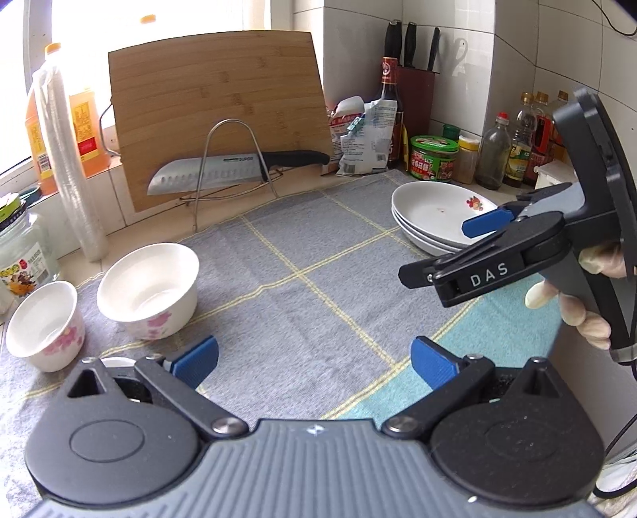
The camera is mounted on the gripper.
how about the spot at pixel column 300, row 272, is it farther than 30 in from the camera No
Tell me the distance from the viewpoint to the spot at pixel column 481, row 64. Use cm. 45.7 cm
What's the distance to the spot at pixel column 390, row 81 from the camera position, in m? 0.507 m
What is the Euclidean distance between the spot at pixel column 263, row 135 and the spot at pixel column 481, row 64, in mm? 496 mm
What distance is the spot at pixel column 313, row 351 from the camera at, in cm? 26.1 cm
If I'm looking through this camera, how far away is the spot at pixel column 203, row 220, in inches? 17.1 in
